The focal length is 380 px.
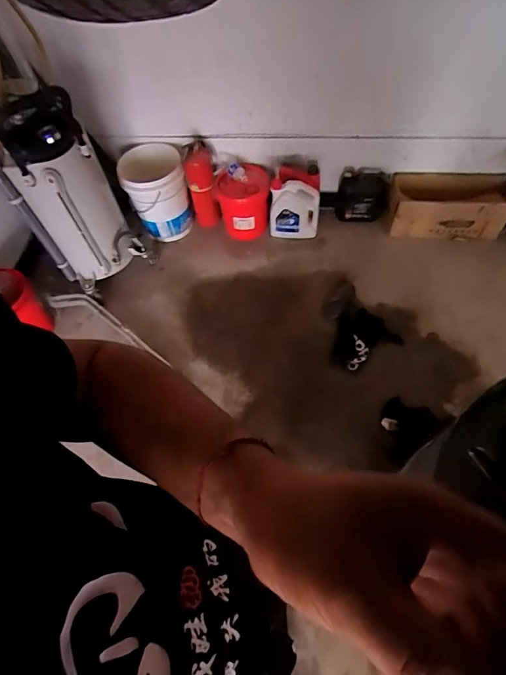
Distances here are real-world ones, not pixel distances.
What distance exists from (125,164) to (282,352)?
1.157 metres

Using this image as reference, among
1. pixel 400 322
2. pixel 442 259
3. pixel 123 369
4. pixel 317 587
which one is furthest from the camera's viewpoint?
pixel 442 259

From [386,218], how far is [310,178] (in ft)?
1.361

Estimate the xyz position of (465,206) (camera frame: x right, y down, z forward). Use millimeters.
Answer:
(1014, -617, 1847)

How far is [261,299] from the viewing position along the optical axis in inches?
70.05

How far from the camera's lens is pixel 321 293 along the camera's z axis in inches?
68.81

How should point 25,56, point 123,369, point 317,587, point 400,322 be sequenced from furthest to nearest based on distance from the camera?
point 400,322, point 25,56, point 123,369, point 317,587

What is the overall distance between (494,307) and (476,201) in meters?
0.505

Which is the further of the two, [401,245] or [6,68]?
[401,245]

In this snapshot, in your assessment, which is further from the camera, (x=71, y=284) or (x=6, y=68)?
(x=71, y=284)

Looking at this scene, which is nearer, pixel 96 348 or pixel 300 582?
pixel 300 582

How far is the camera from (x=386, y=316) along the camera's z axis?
70.19 inches

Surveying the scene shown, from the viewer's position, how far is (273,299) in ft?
5.803

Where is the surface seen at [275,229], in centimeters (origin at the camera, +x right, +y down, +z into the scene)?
(11.2, -52.9, 194.3)

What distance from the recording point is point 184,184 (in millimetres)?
1779

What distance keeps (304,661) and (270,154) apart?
201.0cm

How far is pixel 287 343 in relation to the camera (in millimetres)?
1713

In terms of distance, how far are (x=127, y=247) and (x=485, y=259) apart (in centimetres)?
171.8

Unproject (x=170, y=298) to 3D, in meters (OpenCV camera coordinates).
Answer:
(-0.375, -0.173, 1.788)

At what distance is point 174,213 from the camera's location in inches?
73.28

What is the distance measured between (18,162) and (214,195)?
79.3 cm

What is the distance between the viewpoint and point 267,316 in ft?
5.754

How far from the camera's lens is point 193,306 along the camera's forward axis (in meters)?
1.780
